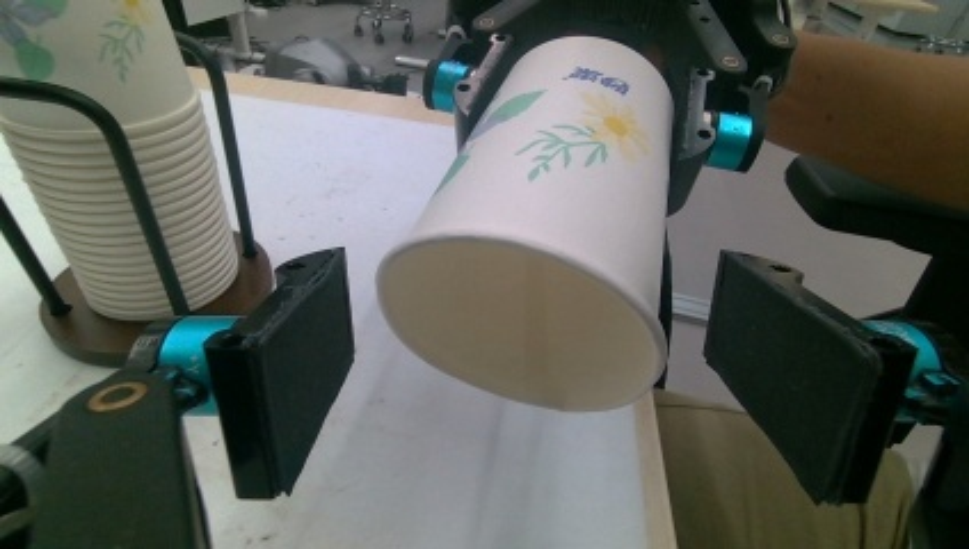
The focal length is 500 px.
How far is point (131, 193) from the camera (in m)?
0.191
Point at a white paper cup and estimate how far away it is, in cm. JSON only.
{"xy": [519, 277], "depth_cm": 9.7}
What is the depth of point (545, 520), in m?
0.198
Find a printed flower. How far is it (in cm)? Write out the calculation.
Position in the image: (611, 120)
Endpoints: (588, 109), (647, 144)
Size in the image = sqrt((647 - 588)^2 + (144 - 109)^2) = 69 px
Actual size: about 1.7 cm
Depth = focal length * actual size / size in the image = 500 * 1.7 / 69 = 12.3 cm
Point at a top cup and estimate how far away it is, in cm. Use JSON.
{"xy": [94, 46], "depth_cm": 17.7}
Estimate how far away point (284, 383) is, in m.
0.076
